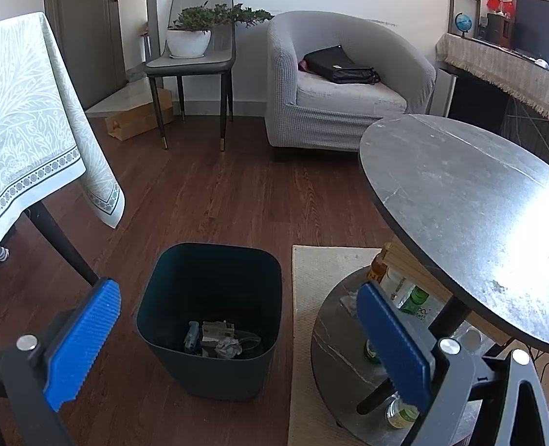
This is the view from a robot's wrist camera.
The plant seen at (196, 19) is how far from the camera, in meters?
1.027 meters
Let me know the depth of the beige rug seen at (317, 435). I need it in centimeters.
51.4 centimeters
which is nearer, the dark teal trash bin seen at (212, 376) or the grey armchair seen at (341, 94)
the dark teal trash bin
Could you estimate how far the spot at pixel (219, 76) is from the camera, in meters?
1.597 meters
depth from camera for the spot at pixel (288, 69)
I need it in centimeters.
98.4 centimeters
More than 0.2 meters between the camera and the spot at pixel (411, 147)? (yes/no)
yes
